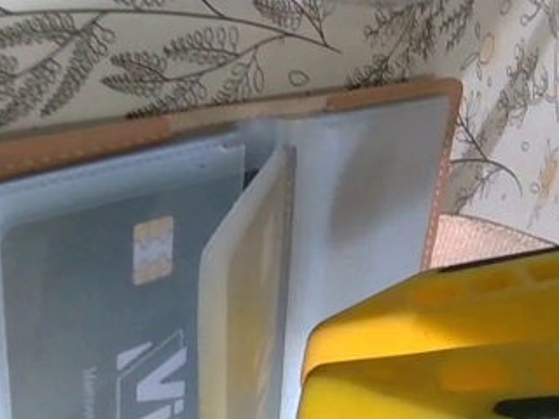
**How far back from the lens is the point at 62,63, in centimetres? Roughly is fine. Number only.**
10

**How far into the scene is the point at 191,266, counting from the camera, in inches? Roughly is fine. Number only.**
5

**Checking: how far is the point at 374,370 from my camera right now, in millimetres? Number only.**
112

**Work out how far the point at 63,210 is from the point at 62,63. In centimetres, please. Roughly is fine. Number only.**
2

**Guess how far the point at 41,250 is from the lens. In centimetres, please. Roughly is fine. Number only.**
9

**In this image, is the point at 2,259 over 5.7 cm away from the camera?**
Yes.

